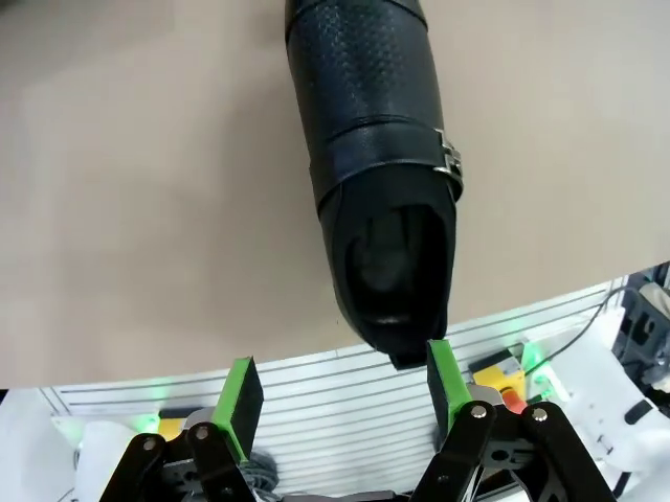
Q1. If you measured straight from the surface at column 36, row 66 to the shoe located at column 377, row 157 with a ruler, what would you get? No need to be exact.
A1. About 24 cm, straight-line.

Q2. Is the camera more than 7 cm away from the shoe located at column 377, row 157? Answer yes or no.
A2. yes

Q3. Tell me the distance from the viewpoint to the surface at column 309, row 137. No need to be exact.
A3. Approximately 19 cm.

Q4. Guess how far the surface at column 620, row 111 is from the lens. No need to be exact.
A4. I'd estimate 26 cm.

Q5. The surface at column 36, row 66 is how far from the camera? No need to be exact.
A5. I'd say 18 cm.

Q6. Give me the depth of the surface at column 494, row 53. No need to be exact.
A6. Approximately 23 cm.

